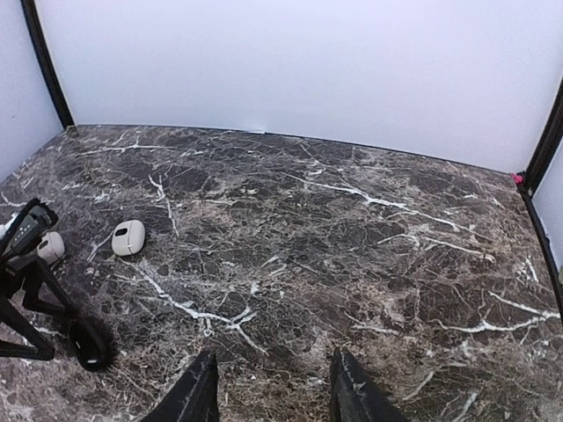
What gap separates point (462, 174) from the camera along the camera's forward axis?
0.45 m

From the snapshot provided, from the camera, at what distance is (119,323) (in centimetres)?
29.1

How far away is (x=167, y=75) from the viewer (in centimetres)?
57.7

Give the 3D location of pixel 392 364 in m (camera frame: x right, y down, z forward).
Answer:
(0.113, 0.145, 0.246)

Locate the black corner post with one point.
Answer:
(550, 145)

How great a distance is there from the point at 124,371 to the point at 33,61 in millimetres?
851

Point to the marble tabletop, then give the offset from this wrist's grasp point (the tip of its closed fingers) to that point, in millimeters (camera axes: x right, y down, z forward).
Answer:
[369,246], offset (116, -10, 260)

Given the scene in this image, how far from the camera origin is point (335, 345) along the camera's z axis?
0.27m

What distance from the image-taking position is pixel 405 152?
0.54 m

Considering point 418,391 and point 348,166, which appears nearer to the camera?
point 418,391

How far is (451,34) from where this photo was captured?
365 mm

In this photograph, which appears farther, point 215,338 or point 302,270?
point 302,270

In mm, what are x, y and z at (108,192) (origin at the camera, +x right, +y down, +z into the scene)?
(-282, -32, 465)

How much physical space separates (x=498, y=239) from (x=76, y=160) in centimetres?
79.5

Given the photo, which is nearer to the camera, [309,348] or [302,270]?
[309,348]

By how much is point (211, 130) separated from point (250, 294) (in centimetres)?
38.9

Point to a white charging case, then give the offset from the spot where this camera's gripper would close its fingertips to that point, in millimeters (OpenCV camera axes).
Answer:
[128,237], offset (-184, -19, 261)

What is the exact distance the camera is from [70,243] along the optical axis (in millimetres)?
383

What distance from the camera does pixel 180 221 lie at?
15.93 inches

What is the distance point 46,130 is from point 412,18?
3.111 ft
